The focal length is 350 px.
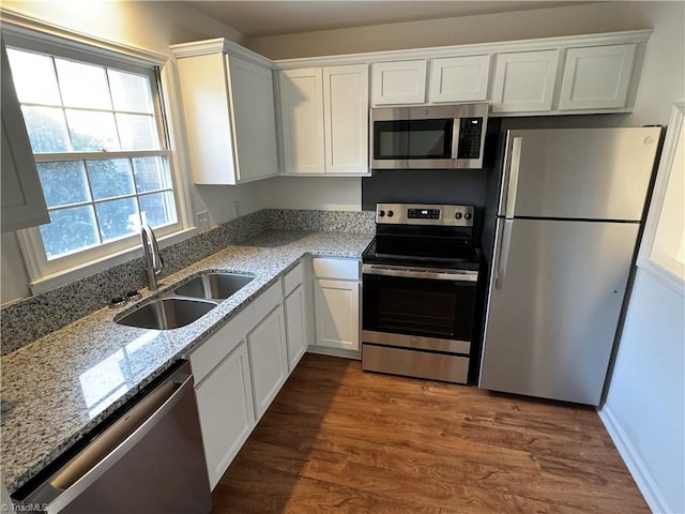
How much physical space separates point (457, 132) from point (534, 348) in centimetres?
143

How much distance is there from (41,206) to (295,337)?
1.71 meters

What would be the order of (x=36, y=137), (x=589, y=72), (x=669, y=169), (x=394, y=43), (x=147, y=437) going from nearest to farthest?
(x=147, y=437) < (x=36, y=137) < (x=669, y=169) < (x=589, y=72) < (x=394, y=43)

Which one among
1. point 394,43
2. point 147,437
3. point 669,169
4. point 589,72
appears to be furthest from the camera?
point 394,43

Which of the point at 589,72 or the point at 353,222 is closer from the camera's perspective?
the point at 589,72

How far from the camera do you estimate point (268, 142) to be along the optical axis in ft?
8.36

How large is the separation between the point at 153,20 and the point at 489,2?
1.98 meters

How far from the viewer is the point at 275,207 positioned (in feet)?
10.3

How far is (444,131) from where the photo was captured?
7.42 feet

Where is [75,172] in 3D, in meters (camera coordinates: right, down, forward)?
(-1.20, -0.38, 1.60)

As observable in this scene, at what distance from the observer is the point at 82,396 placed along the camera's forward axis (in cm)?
108

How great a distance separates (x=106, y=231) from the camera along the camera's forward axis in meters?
1.76

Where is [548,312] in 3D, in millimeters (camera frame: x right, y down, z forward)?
(1231, 329, 2121)

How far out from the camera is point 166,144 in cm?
210

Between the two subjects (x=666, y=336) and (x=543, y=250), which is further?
(x=543, y=250)

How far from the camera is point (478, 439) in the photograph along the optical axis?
2043 mm

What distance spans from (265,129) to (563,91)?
1.91 m

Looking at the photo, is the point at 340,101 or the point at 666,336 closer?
the point at 666,336

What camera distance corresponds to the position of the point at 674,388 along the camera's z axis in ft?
5.16

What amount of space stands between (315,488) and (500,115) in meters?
2.40

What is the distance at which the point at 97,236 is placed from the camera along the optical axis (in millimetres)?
1719

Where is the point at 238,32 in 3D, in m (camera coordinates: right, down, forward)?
(-0.78, -1.68, 2.65)

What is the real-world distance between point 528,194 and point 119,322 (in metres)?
2.17
